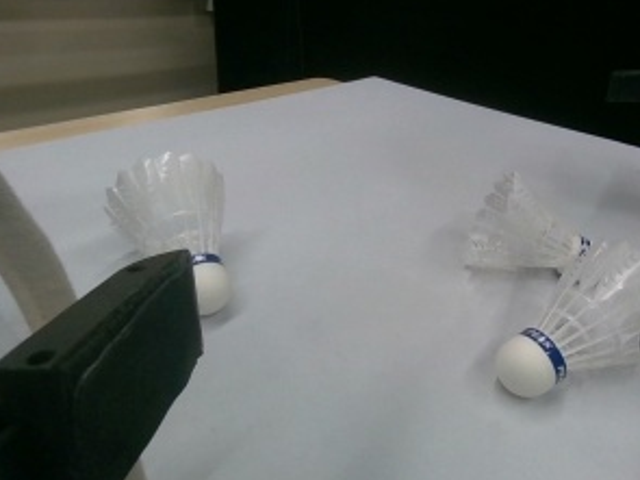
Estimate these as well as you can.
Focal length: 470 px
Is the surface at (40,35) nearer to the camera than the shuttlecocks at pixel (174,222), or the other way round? The shuttlecocks at pixel (174,222).
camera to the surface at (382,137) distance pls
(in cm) 47.0 centimeters.
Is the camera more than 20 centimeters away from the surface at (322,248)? Yep.
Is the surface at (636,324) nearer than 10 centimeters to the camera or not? Nope.
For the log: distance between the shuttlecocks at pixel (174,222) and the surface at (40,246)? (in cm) 13.3 centimeters.
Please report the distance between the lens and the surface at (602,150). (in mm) 475 millimeters.
